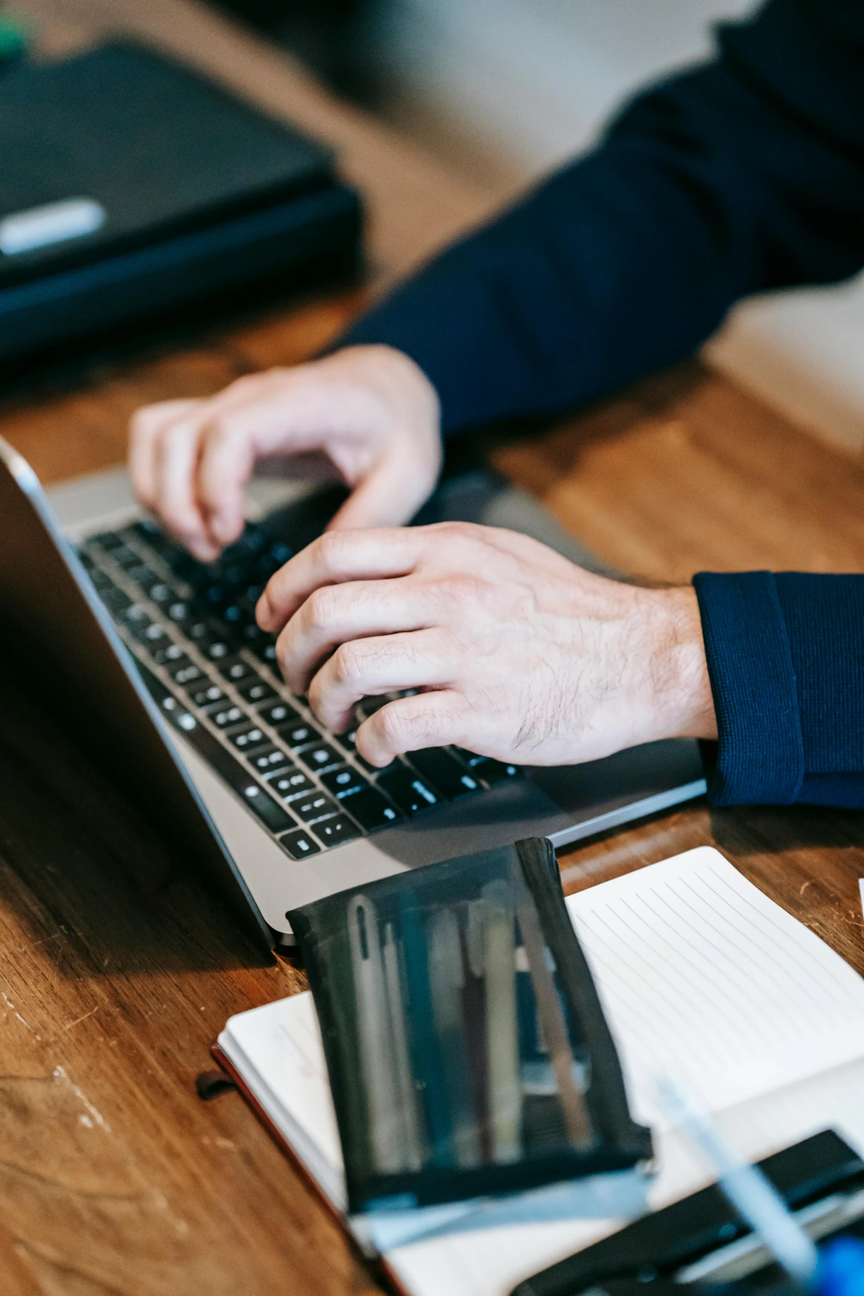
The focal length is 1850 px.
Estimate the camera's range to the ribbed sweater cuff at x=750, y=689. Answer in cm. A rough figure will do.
About 74 centimeters from the camera.
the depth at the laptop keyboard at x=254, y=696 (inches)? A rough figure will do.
About 31 inches.
